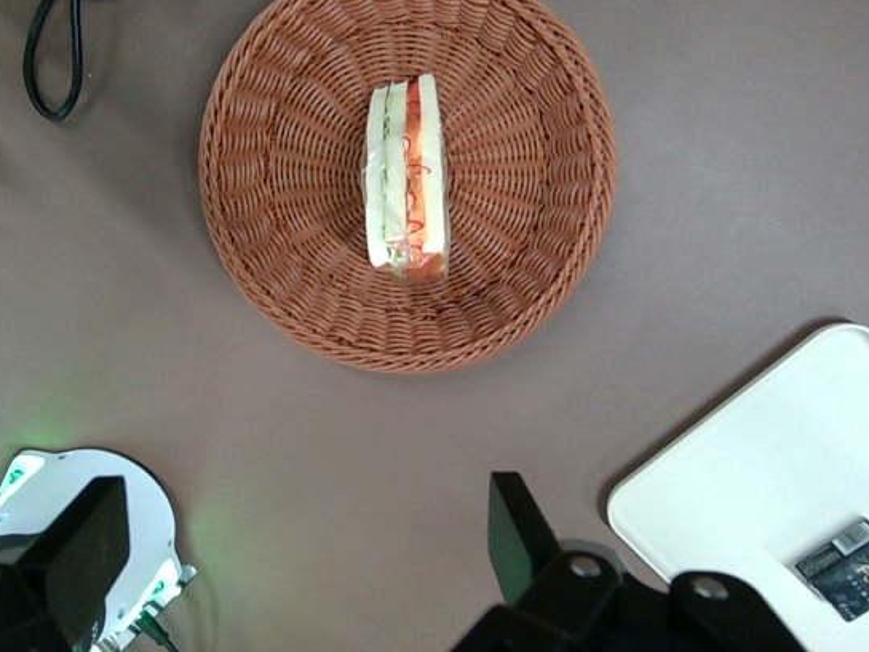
(1) On which side of the gripper does the sandwich at (404, 173) appear in the picture, right or left?
A. left
B. right
Solution: B
(2) hey, is the gripper to the right of the round reddish-brown basket at (527, 269) right now?
A. No
B. Yes
Solution: A
(3) Along the gripper's pointing axis, does a displacement of 60cm bring the fingertips beyond the plane level with the sandwich at (404, 173)?
A. No
B. Yes
Solution: B
